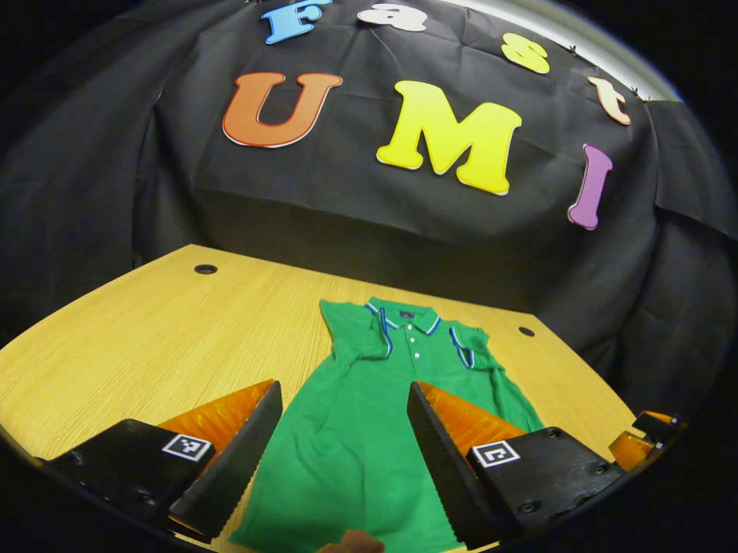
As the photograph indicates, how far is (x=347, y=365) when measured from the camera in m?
0.326

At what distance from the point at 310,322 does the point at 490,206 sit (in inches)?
21.74

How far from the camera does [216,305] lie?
1.281ft

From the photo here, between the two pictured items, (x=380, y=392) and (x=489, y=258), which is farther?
(x=489, y=258)

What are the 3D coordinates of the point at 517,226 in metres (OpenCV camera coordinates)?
(0.419, -0.161, 0.591)

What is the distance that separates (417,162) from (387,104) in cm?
20.8

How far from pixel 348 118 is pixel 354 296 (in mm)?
512

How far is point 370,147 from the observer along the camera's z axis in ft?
1.749

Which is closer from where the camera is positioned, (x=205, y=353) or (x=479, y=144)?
(x=205, y=353)

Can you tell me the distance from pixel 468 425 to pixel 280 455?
19.2 cm

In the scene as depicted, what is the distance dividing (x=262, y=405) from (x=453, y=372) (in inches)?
13.53

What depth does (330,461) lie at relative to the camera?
0.173m

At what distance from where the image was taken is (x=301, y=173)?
541 mm

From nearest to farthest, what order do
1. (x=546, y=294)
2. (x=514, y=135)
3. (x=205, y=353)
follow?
(x=205, y=353) < (x=514, y=135) < (x=546, y=294)

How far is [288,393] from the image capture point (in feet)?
0.846

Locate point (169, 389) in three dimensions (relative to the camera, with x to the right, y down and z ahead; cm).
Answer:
(-23.8, 15.3, 19.2)

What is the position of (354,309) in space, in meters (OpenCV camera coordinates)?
(-0.030, 0.077, 0.490)

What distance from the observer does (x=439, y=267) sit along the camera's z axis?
636 millimetres

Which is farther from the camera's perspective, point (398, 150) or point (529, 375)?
point (398, 150)

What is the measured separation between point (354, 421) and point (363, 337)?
0.600 ft

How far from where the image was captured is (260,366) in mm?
289

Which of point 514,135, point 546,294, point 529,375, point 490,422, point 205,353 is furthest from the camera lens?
point 546,294

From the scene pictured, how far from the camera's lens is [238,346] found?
0.316 metres
